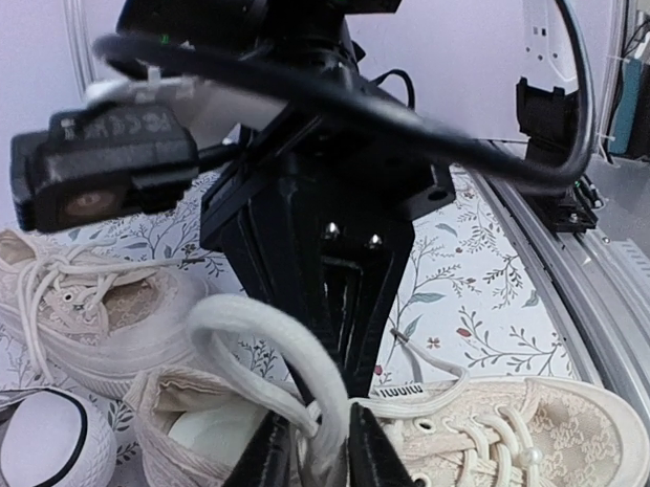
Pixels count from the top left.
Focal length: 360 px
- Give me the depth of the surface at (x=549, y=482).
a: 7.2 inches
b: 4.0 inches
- b
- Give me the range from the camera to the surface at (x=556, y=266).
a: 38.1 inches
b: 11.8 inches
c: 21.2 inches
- b
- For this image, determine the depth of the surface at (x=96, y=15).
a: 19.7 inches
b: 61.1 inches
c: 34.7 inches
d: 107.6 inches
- a
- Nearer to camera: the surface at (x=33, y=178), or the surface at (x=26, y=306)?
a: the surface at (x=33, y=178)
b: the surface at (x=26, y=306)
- a
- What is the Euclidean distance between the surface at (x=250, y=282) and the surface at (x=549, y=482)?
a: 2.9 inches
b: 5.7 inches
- b
